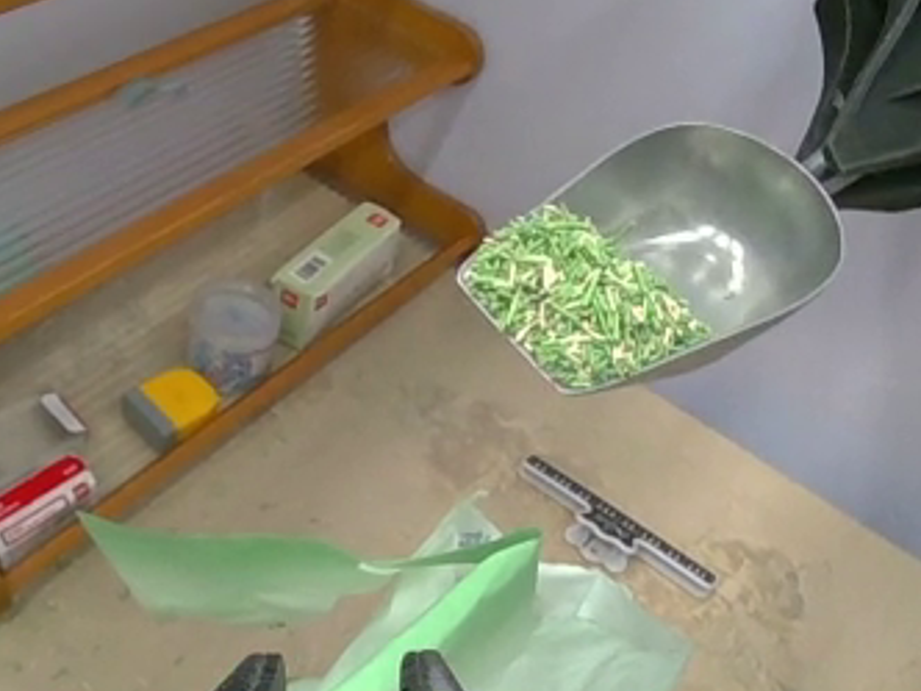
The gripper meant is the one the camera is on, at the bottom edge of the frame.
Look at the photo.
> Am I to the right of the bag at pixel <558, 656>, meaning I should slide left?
No
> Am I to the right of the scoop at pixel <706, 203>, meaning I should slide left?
No
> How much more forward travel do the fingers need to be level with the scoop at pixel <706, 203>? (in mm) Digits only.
248
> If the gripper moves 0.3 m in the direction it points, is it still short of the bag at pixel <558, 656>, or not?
No
